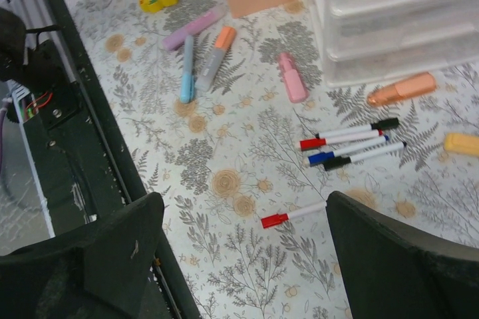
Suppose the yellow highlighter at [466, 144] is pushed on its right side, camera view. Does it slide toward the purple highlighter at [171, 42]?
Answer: Yes.
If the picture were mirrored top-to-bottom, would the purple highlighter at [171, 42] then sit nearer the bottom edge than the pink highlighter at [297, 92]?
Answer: Yes.
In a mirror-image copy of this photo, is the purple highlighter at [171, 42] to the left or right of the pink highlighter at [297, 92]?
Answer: Right.
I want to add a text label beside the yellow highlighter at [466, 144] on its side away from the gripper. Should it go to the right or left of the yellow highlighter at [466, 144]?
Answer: Right.
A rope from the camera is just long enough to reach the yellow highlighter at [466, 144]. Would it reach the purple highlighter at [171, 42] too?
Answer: No.
